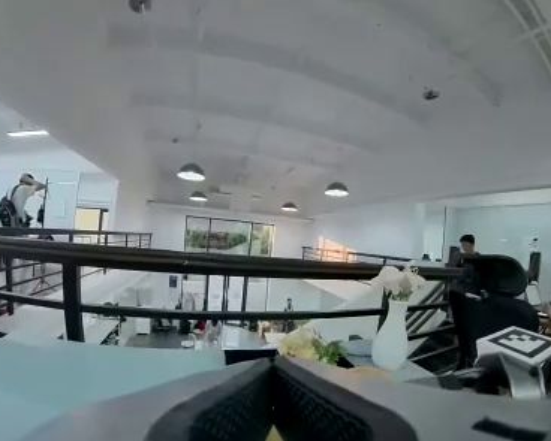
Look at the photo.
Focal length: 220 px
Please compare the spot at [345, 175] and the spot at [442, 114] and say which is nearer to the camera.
The spot at [442, 114].
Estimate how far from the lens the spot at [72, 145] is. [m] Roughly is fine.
2.6 m.
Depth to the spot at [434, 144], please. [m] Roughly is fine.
4.0 m.
